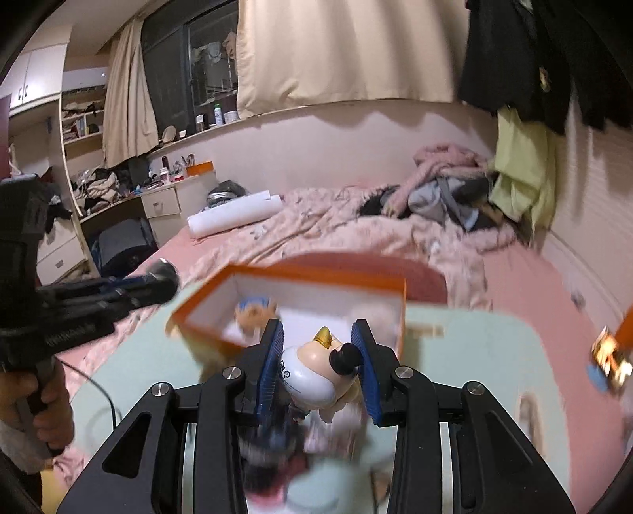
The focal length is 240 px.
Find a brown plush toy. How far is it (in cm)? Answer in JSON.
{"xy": [253, 313], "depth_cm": 28.8}
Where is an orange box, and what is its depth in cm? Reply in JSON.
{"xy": [313, 299], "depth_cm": 30.6}
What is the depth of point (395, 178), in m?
1.26
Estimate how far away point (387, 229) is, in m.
0.61
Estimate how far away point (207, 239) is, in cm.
112.4
